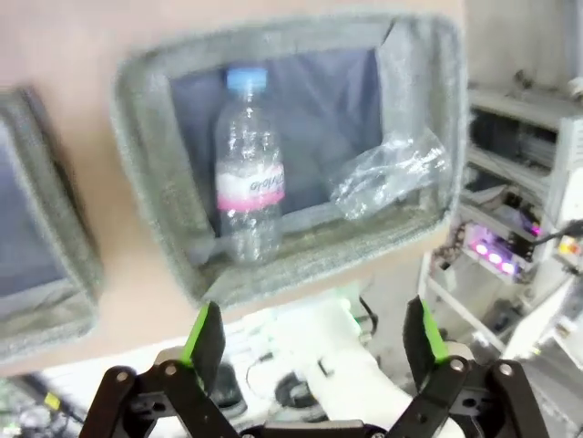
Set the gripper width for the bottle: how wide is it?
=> 56 mm
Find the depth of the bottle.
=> 258 mm
